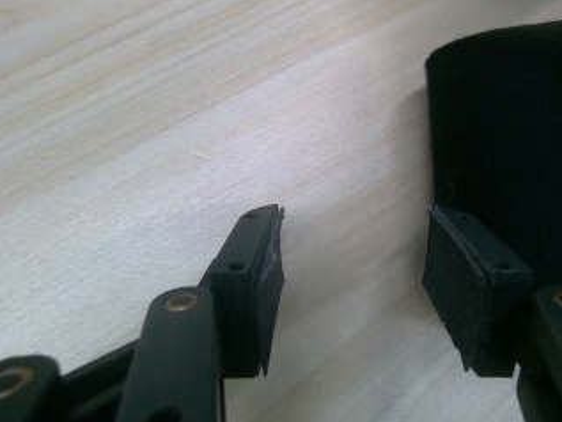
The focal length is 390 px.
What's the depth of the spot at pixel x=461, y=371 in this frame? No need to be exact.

Approximately 12cm.

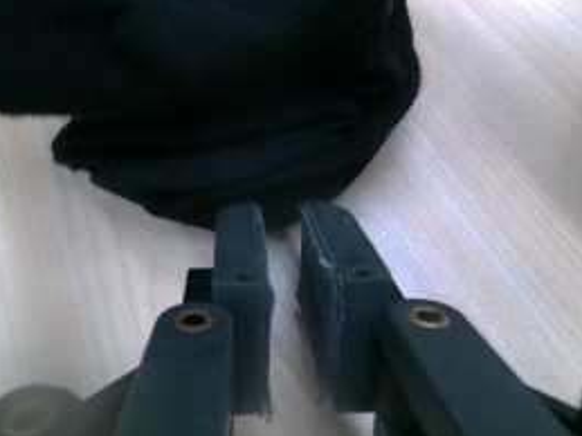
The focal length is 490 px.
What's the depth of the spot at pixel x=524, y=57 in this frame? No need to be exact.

Approximately 15cm.

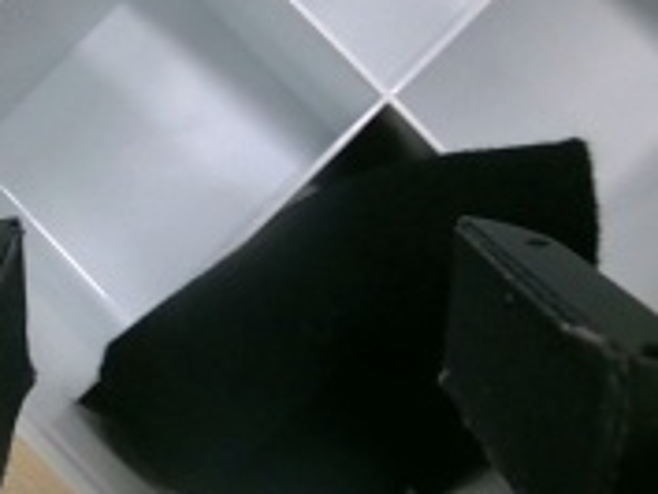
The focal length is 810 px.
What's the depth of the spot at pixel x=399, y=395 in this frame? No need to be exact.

Approximately 15cm.

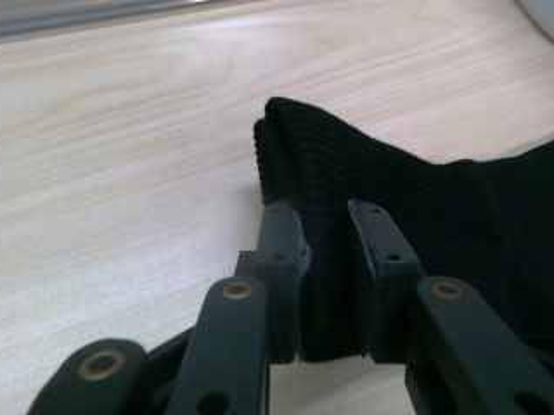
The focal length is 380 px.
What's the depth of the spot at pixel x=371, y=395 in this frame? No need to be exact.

Approximately 14cm.

